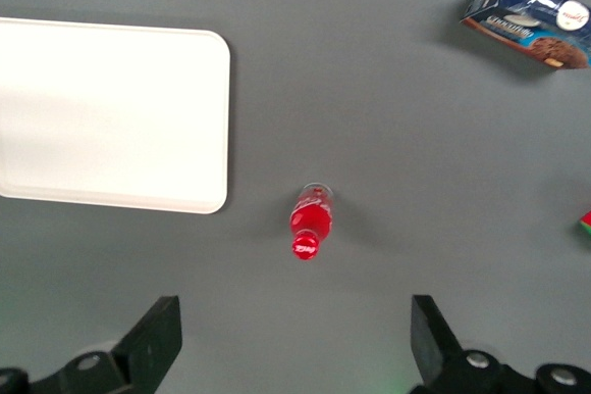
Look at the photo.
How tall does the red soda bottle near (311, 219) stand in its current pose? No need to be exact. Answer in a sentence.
It stands 7 inches high.
